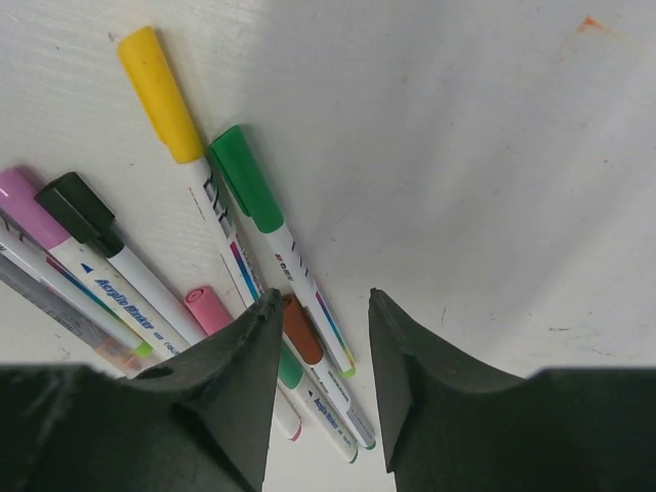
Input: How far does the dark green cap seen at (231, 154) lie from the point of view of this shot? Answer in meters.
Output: 0.139 m
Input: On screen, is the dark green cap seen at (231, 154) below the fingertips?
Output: no
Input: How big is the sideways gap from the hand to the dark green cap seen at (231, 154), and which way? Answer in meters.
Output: 0.033 m left
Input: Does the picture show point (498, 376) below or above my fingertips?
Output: below
